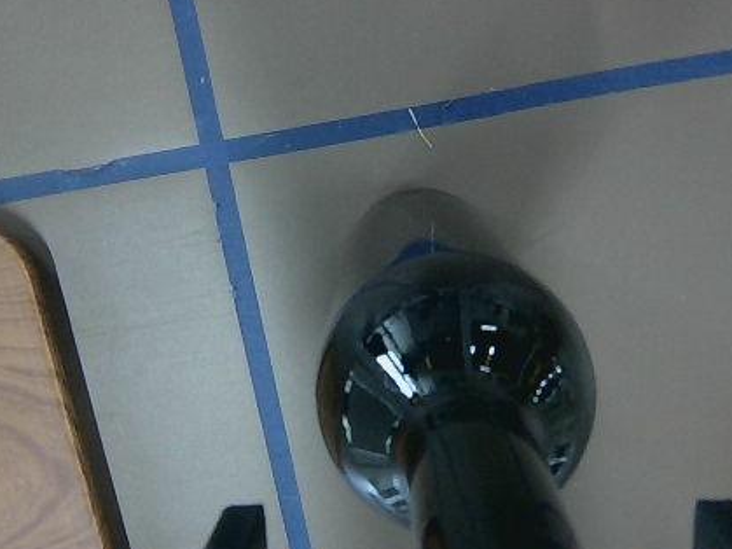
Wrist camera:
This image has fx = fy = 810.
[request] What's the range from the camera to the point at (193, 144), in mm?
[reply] Around 344 millimeters
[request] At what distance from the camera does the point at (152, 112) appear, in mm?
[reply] Around 341 millimeters
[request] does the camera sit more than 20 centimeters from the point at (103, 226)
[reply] Yes
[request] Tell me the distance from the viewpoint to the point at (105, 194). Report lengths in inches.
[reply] Around 13.8 inches
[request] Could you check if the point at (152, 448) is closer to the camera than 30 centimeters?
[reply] No
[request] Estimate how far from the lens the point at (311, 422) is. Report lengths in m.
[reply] Around 0.375 meters
